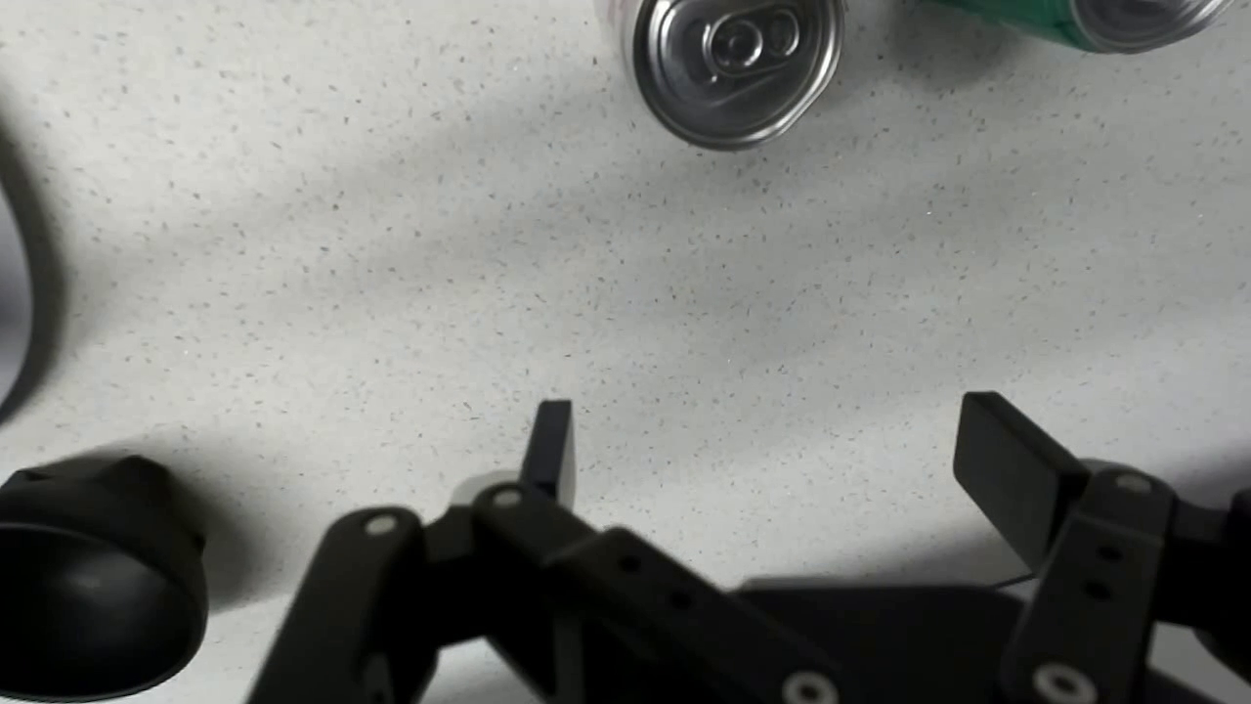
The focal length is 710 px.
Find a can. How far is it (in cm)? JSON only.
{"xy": [731, 60], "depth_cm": 17.9}
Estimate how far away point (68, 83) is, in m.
0.254
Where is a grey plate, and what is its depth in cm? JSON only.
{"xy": [15, 270], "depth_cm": 27.2}
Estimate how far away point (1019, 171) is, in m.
0.327
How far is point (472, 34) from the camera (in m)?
0.264
